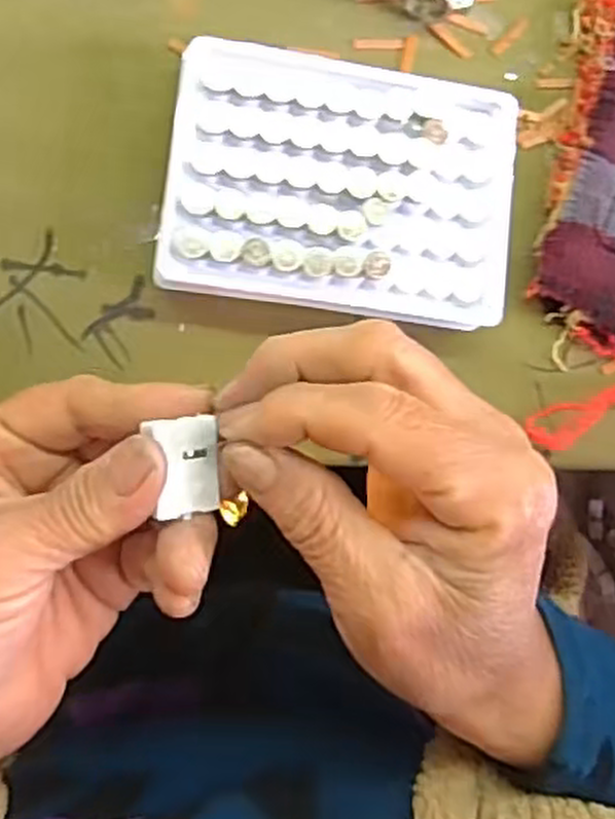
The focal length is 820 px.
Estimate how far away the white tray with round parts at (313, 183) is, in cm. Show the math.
Edges: (167, 160), (512, 210)
True size ≈ 13.4 cm
Apparent size = √((512 − 167)² + (210 − 160)²) = 349 px
Distance = focal length × true size ÷ apparent size = 820 × 13.4 ÷ 349 = 31.5 cm
